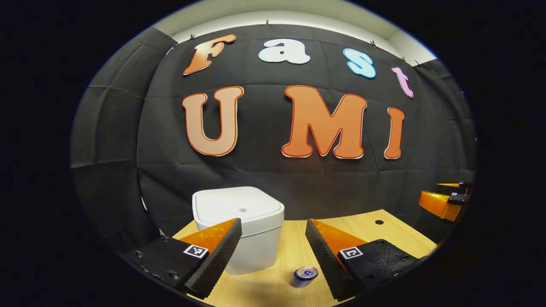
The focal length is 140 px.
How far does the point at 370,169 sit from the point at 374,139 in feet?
0.534

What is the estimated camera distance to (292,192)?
57.7 cm

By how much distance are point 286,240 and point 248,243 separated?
314 millimetres

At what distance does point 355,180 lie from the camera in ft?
1.820

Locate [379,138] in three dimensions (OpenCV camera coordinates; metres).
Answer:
(0.501, -0.098, 0.499)

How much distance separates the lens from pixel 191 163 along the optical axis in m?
0.547

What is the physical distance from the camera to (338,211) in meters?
0.614

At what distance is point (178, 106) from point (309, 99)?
592 millimetres

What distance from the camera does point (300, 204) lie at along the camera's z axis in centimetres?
59.9

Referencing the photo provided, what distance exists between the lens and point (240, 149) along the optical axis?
20.82 inches

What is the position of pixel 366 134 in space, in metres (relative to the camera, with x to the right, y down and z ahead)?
(0.406, -0.111, 0.496)

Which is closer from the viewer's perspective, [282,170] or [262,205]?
[262,205]

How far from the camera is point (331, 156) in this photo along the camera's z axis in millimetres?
526

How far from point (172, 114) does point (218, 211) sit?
1.838 ft

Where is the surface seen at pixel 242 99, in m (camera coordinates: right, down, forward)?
(-0.122, -0.259, 0.484)

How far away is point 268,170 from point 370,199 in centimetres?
60.1

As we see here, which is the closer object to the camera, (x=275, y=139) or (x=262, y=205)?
(x=262, y=205)

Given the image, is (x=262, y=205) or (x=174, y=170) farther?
(x=174, y=170)

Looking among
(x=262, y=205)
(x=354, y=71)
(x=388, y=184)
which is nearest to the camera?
(x=262, y=205)

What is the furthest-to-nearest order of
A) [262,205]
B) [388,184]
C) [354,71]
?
[388,184], [354,71], [262,205]

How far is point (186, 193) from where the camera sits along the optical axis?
57.8cm

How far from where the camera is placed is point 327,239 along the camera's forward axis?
8.7 centimetres

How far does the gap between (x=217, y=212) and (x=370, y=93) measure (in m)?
0.785
